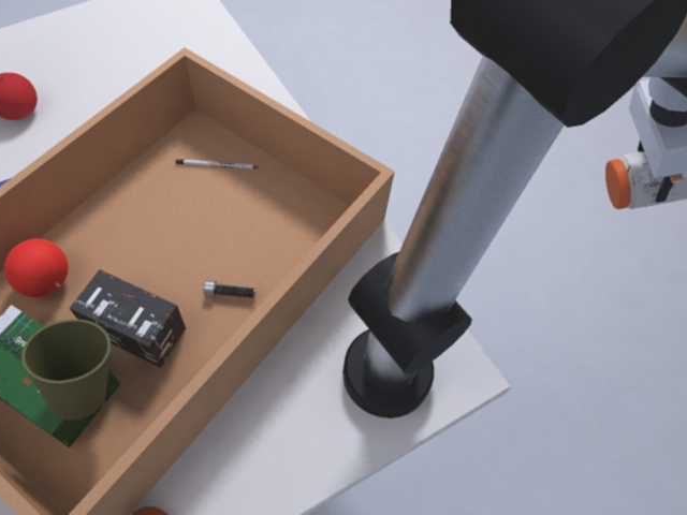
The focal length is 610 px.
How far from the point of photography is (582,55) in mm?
319

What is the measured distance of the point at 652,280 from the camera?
1.638 metres

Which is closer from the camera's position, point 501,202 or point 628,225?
point 501,202

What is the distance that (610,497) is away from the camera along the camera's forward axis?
4.418 feet

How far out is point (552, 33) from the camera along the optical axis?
12.90 inches

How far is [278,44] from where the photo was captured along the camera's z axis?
6.644 feet

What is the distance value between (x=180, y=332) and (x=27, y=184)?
11.49 inches

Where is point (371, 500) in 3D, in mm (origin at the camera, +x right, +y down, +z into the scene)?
(60, 523, 1309)

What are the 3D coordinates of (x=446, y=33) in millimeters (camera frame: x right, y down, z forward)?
(350, -767, 2098)

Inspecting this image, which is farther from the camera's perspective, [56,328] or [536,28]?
[56,328]

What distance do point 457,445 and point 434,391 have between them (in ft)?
2.085

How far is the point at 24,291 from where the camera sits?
0.794 m

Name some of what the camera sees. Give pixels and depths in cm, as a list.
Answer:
- box (131,317): 75.6 cm
- pen (216,164): 97.3 cm
- jar (641,185): 86.4 cm
- cup (69,361): 70.2 cm

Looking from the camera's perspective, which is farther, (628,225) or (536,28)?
(628,225)

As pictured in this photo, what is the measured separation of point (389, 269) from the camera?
0.623 m

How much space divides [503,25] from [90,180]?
2.435 feet

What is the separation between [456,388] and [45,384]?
50.2 centimetres

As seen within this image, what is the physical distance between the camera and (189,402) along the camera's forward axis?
67.0 cm
